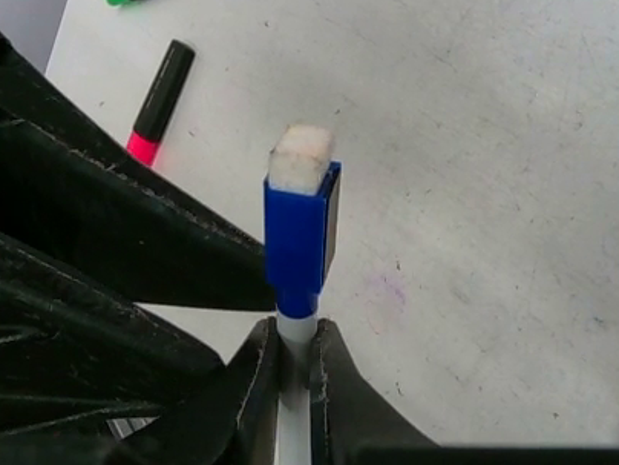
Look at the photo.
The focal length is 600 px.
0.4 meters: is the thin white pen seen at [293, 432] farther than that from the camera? Nope
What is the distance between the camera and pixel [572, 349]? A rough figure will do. ~22 centimeters
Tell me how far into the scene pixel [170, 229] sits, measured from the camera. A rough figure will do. ~13 centimeters
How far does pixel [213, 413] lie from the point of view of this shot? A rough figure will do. ~9 centimeters
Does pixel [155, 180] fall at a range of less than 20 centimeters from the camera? Yep
